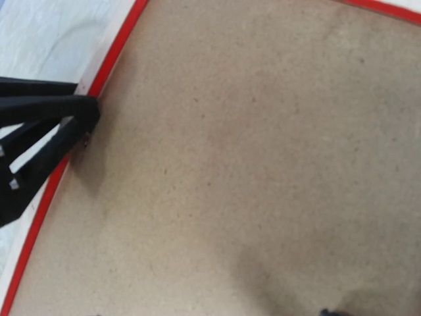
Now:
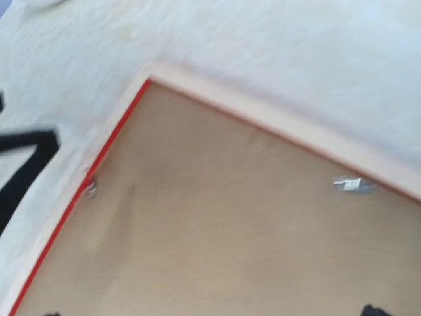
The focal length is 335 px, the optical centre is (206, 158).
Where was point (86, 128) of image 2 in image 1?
[92, 54]
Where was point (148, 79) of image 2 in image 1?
out of view
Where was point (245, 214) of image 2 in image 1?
[322, 182]
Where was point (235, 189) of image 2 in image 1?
[301, 129]
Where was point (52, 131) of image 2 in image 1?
moved
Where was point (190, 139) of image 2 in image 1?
[220, 42]
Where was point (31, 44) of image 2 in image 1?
out of view
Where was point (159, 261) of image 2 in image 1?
[166, 260]
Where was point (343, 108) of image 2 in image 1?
out of view
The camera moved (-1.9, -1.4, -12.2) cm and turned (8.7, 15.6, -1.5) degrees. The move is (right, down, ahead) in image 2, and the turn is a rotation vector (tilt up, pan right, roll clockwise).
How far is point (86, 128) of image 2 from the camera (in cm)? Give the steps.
In image 1: (92, 54)
Lens distortion: too large to triangulate
Depth by eye ≈ 33.0 cm
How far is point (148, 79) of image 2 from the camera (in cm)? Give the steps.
In image 1: out of view, so can't triangulate
Depth by eye ≈ 29.7 cm
